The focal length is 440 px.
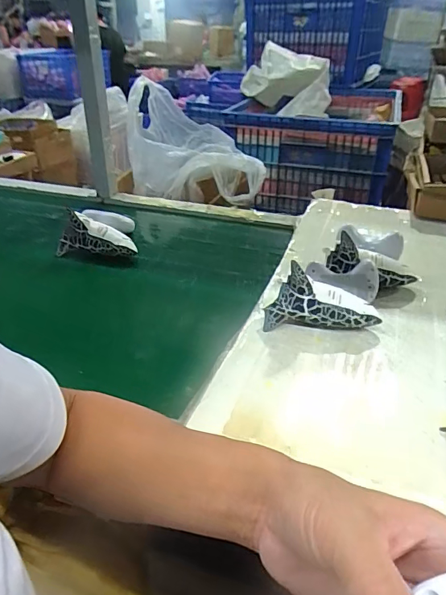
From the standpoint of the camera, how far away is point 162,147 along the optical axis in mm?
1236

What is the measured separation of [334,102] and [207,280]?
6.416ft

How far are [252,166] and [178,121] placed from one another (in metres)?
0.335

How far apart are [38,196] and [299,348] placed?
91.9 centimetres

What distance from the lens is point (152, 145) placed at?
1.234 metres

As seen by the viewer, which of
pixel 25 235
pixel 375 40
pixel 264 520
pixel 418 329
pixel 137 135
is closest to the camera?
pixel 264 520

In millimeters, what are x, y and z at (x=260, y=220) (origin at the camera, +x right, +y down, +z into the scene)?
(89, -180, 1037)

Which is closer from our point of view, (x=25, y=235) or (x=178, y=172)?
(x=25, y=235)

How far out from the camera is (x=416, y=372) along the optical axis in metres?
0.580

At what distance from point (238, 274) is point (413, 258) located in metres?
0.349

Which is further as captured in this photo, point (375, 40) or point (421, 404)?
point (375, 40)

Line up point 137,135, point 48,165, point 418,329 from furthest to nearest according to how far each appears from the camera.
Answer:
point 48,165
point 137,135
point 418,329

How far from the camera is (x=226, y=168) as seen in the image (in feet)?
4.063

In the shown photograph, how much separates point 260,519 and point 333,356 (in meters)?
0.363

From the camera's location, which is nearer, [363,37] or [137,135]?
[137,135]

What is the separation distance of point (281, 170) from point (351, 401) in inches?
53.57

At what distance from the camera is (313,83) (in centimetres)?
193.0

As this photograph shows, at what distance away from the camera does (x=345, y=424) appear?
1.666 ft

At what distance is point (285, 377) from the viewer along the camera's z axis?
1.872 ft

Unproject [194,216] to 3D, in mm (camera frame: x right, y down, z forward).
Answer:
(-72, -203, 1102)

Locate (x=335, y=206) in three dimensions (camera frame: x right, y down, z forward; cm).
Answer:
(27.0, -21.8, 105.5)

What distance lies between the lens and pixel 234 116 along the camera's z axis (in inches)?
69.84

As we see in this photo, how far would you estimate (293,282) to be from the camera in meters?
0.630
